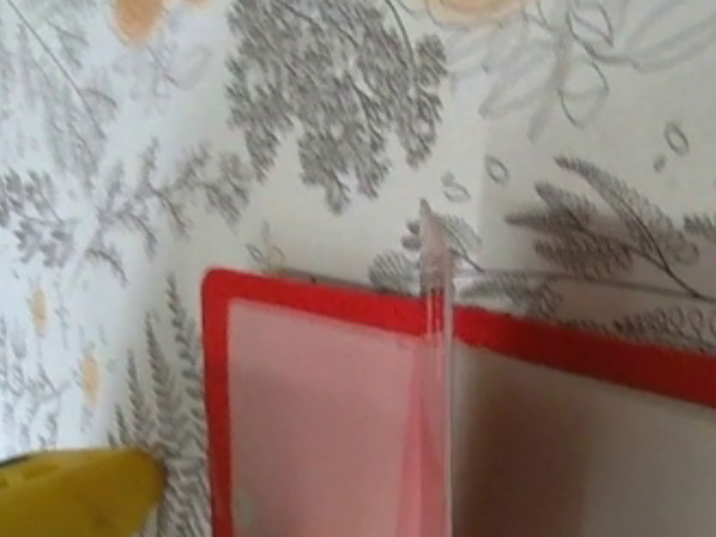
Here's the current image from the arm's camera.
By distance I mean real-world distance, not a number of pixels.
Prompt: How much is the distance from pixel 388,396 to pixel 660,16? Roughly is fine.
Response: Approximately 8 centimetres.

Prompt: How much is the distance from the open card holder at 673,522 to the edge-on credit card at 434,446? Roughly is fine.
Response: Approximately 5 centimetres.

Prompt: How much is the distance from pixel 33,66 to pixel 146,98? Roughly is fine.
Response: Approximately 11 centimetres.

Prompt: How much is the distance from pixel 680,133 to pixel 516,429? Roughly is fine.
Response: Approximately 5 centimetres.

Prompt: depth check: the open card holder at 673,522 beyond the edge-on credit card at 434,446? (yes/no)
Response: No

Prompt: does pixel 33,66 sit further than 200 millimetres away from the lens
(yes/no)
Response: Yes

